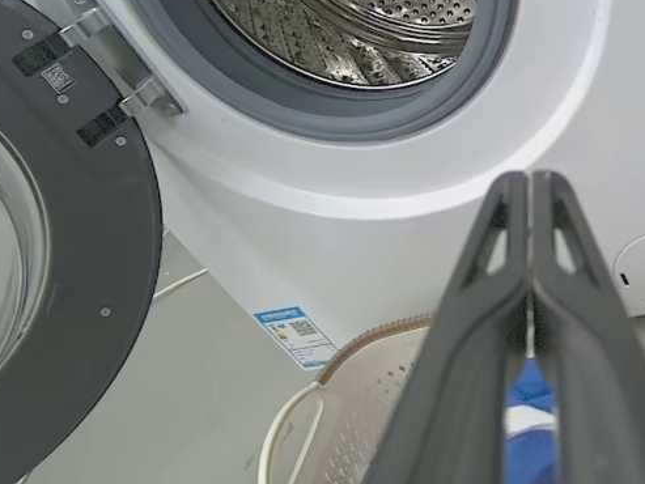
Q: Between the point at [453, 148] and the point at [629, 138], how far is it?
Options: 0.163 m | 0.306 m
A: 0.163 m
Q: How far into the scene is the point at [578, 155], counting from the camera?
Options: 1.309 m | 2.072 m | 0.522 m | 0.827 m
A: 0.522 m
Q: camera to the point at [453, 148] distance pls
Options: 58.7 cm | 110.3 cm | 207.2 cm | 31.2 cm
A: 58.7 cm
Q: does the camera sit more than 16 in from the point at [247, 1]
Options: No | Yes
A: Yes
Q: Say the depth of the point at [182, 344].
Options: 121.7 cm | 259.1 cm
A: 121.7 cm
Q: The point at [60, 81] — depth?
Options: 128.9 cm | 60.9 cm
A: 60.9 cm
